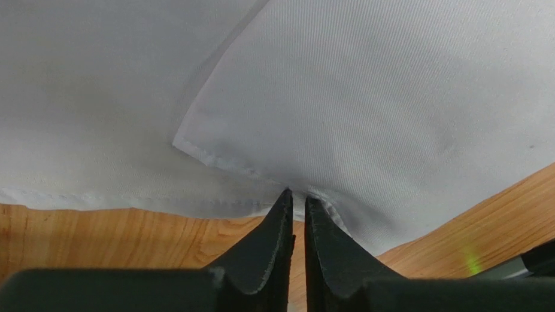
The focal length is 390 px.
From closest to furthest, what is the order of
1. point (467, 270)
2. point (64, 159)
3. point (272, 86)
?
point (272, 86) → point (64, 159) → point (467, 270)

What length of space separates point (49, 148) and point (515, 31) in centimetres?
13.7

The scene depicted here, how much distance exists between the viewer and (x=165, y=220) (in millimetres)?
160

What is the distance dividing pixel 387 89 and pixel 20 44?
0.301ft

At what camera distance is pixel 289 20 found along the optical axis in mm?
91

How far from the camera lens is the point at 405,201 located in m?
0.15

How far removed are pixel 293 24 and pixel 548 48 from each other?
0.07 metres

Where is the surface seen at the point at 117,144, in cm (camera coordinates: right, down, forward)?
(-5.0, -0.4, 12.4)

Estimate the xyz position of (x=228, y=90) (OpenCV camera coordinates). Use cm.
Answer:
(-1.3, -1.8, 10.7)

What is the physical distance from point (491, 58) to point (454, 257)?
0.15m

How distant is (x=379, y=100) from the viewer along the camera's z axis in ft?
0.37

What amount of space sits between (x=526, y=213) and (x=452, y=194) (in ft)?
0.17

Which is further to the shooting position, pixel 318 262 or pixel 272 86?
pixel 272 86

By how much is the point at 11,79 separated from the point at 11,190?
2.13 inches

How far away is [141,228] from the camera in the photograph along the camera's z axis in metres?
0.16

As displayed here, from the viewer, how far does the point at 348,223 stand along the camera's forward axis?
0.16 metres

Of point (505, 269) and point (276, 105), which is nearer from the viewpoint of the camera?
point (276, 105)

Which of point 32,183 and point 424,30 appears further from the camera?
point 32,183

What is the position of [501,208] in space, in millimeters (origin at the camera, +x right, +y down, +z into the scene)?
(102, 24, 170)

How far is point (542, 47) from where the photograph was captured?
0.319 ft

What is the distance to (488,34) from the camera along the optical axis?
0.310 feet

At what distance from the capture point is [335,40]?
0.313 ft

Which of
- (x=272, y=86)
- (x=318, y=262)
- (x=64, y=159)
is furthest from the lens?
(x=64, y=159)
